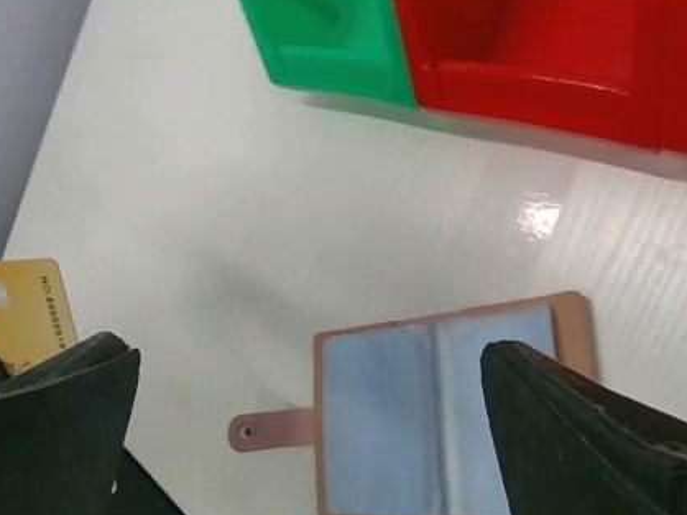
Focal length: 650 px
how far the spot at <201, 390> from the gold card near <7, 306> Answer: 24.5 cm.
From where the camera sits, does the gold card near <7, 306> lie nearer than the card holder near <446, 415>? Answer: Yes.
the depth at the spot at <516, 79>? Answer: 27.6 cm.
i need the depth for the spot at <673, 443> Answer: 8.3 cm.
